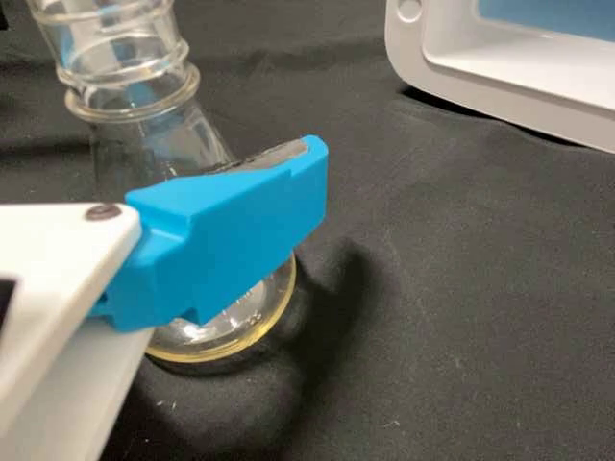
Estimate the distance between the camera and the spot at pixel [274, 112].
12.6 in.

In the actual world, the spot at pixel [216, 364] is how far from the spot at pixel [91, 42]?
5.0 in.

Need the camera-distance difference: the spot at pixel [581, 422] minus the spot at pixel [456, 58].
-5.5 in.

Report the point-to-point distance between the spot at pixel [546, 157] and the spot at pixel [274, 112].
7.3 in.

